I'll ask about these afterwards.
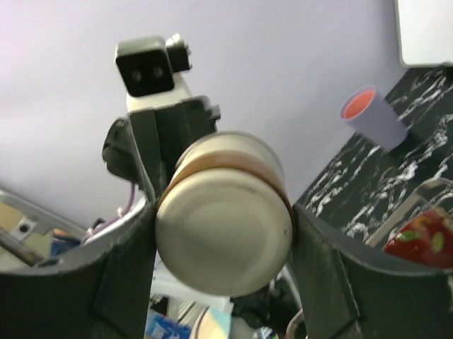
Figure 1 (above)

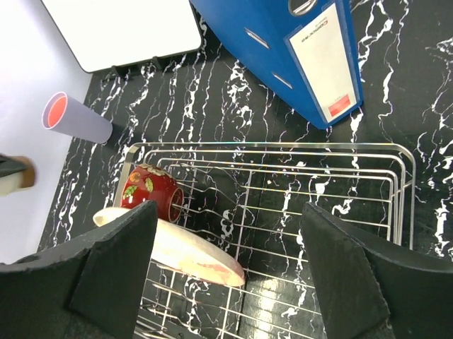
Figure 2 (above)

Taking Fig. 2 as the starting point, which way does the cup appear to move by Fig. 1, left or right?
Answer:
right
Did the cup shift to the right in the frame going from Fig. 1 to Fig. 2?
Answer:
no
